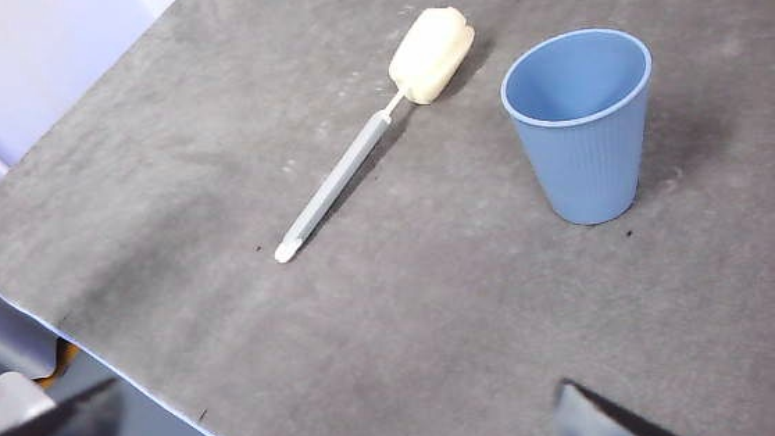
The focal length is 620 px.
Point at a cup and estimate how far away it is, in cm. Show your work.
Pixel: (575, 93)
Edges: (560, 214), (582, 29)
Size in the image = sqrt((582 - 560)^2 + (214 - 29)^2) = 186 px
Real size: about 11.8 cm
Distance from the camera = focal length * real size / size in the image = 620 * 11.8 / 186 = 39.3 cm
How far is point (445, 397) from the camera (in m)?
0.401
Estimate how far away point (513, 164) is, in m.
0.490
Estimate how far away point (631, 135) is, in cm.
36.6
